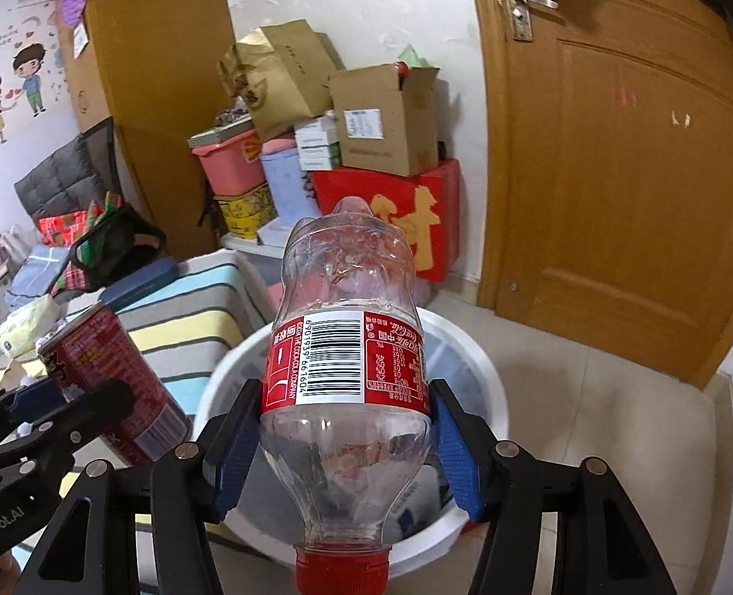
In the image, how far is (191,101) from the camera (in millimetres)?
867

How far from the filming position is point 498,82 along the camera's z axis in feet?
1.901

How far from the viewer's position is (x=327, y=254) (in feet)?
0.410

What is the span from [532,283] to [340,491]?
90.3cm

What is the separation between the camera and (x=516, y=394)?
75.4 centimetres

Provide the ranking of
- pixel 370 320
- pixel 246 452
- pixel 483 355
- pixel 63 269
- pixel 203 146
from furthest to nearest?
pixel 203 146
pixel 63 269
pixel 483 355
pixel 370 320
pixel 246 452

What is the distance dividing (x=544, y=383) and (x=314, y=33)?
1149 mm

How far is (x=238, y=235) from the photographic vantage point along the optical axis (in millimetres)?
1111

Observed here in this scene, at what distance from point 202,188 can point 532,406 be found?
127.2 centimetres

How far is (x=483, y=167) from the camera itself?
0.765 meters

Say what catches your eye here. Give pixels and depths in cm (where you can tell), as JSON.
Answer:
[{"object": "empty clear plastic bottle", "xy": [345, 357]}, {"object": "can", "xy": [108, 362], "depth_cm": 11.9}, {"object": "wooden door", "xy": [630, 167]}]

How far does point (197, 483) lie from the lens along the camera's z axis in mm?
61

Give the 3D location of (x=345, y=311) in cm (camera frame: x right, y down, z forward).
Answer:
(-0.7, 0.5, 10.6)

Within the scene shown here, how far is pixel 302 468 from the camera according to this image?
8.4cm

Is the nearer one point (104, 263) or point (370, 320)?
point (370, 320)

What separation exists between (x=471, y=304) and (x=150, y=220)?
1119mm

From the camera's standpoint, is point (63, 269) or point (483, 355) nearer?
point (483, 355)

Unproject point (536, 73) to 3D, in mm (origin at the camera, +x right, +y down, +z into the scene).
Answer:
(381, -488, 512)
